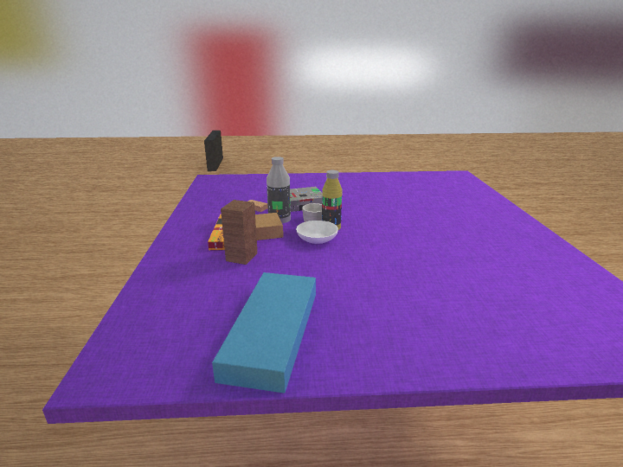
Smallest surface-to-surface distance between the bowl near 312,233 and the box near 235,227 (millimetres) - 103 millimeters
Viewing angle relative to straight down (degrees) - 65 deg
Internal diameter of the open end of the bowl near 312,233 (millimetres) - 95 millimeters
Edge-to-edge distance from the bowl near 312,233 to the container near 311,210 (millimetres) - 37 millimeters
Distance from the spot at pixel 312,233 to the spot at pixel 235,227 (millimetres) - 231 millimeters
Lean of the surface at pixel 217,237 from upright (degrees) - 89 deg
